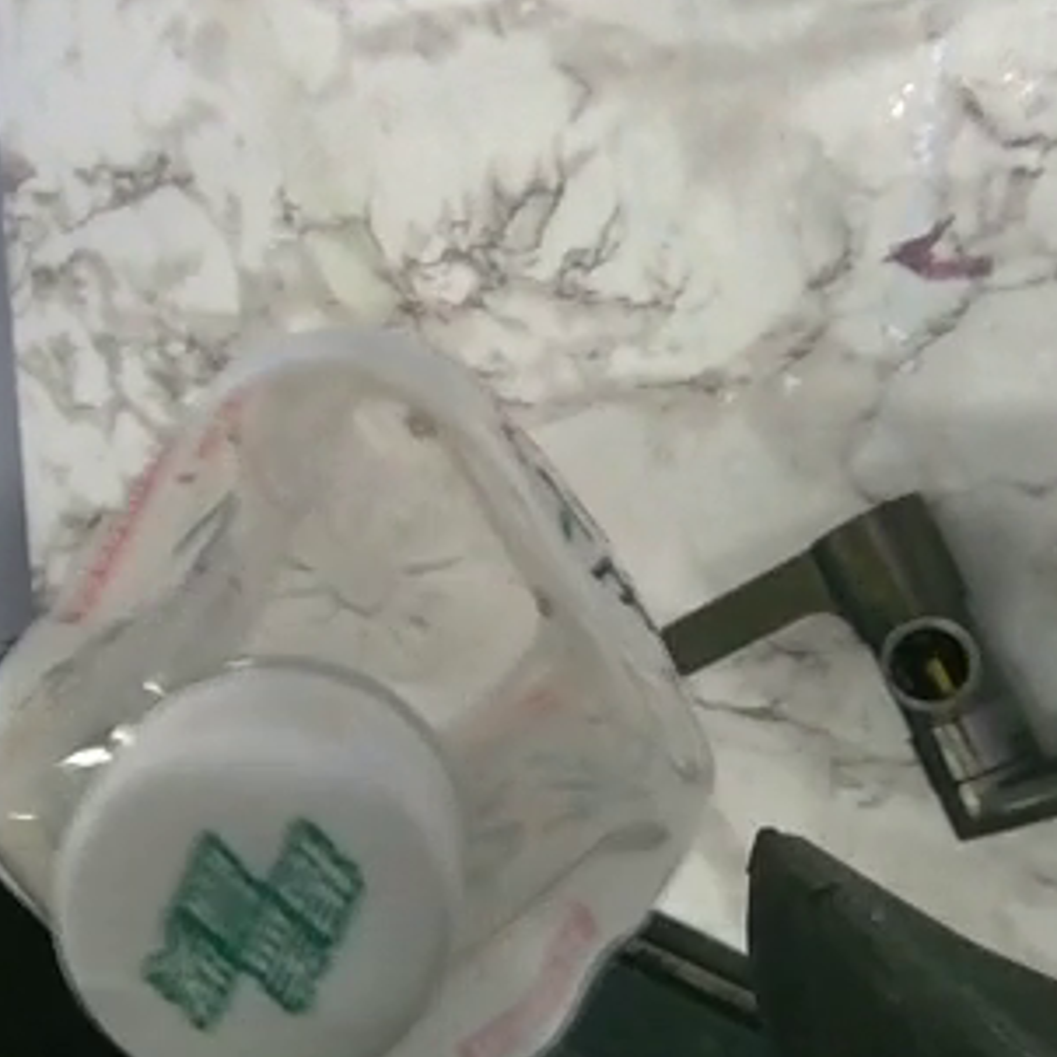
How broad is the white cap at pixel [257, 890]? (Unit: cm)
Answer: 3
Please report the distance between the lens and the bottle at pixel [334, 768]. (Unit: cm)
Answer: 10
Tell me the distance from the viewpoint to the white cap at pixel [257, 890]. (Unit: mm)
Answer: 98
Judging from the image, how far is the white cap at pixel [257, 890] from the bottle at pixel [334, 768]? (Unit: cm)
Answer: 1
